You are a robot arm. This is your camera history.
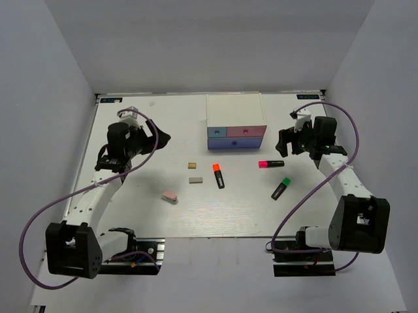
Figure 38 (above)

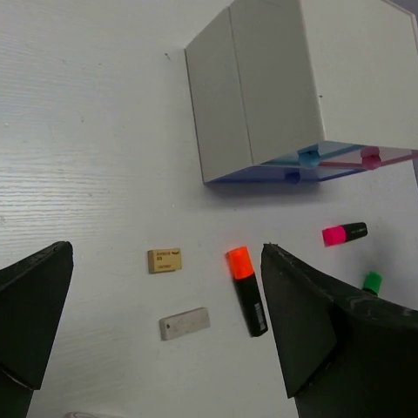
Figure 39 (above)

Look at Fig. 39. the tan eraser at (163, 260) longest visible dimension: 35 millimeters
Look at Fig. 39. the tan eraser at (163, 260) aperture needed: 23 millimeters
